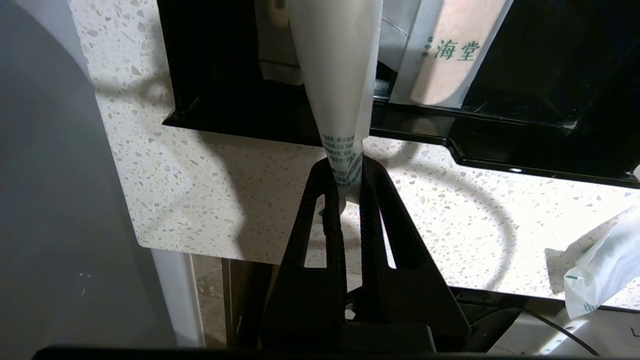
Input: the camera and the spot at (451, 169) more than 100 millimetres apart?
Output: yes
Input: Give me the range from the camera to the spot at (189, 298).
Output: Maybe 704 millimetres.
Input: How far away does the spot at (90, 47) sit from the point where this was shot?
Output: The camera is 169 millimetres from the spot at (90, 47).
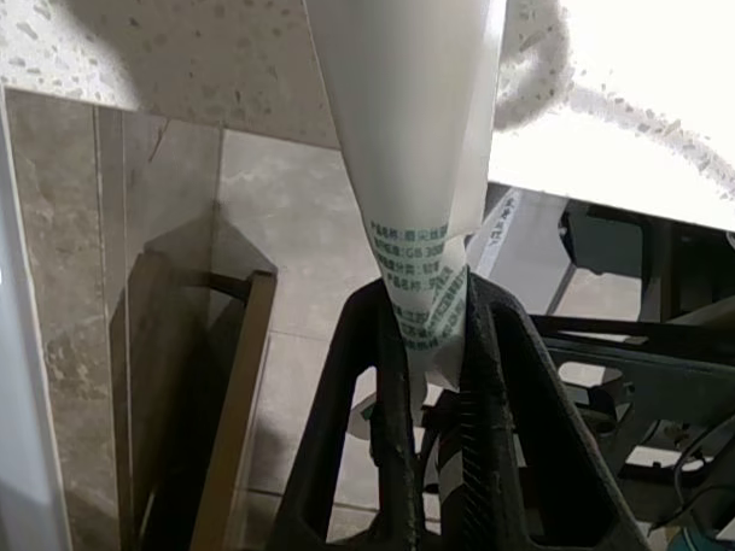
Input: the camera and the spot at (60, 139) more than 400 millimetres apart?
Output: yes
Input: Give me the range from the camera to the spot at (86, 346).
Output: Maybe 669 millimetres.
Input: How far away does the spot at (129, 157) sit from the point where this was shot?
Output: The camera is 660 millimetres from the spot at (129, 157).
